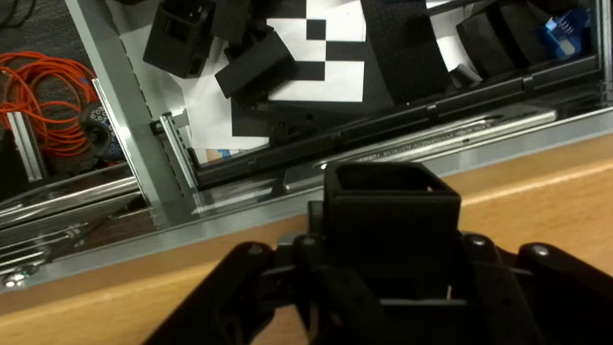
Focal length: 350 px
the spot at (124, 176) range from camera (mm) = 449
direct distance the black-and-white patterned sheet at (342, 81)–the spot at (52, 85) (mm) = 1101
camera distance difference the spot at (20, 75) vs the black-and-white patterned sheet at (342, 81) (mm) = 679
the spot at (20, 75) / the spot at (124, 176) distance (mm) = 935
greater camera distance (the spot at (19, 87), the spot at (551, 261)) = spot at (19, 87)
